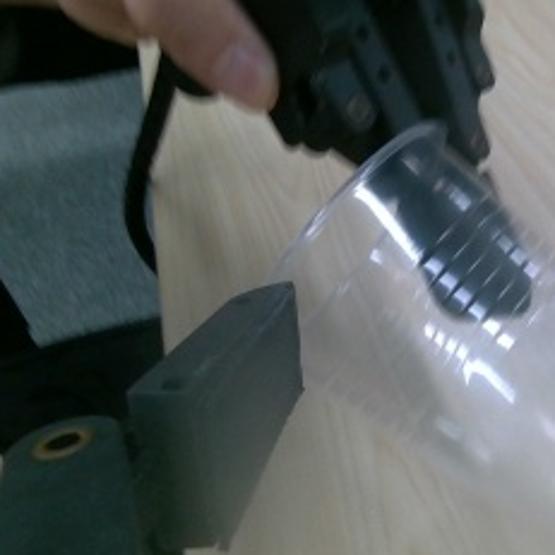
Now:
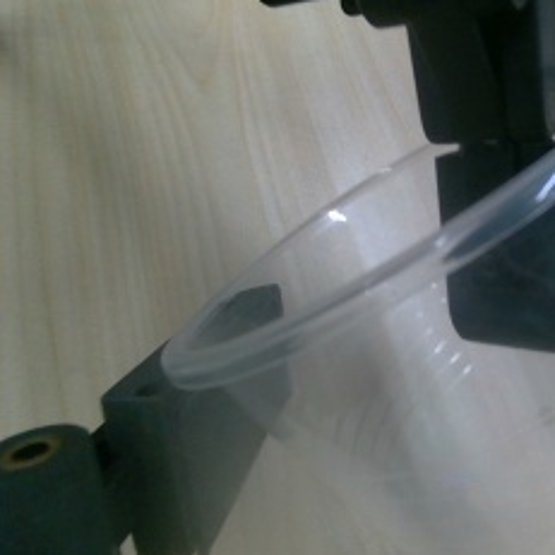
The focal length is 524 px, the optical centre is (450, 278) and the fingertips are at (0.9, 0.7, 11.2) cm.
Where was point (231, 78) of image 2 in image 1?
[313, 187]
